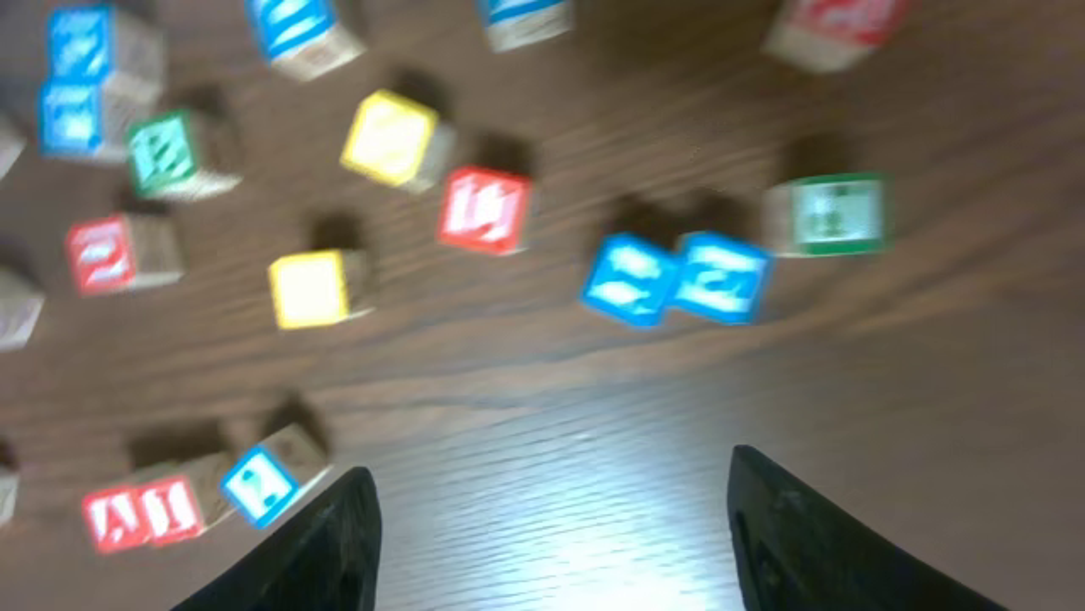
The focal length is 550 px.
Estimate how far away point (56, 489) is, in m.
0.304
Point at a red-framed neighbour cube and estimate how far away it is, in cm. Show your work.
Position in the image: (487, 197)
Opposite edges: (444, 202), (525, 219)
Apparent span = sqrt((525 - 444)^2 + (219 - 202)^2) = 83 px
True span: about 3.5 cm
Distance from the camera = focal length * true span / apparent span = 550 * 3.5 / 83 = 23.2 cm
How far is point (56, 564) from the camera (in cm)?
30.8
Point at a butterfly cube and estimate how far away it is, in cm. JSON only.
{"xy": [307, 43], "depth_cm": 23.0}
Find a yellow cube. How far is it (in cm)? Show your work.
Position in the image: (317, 279)
Opposite edges: (273, 293), (366, 283)
Apparent span = sqrt((366 - 273)^2 + (293 - 283)^2) = 94 px
True span: about 4.0 cm
Distance from the camera = focal length * true span / apparent span = 550 * 4.0 / 94 = 23.4 cm
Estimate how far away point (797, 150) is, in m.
0.236
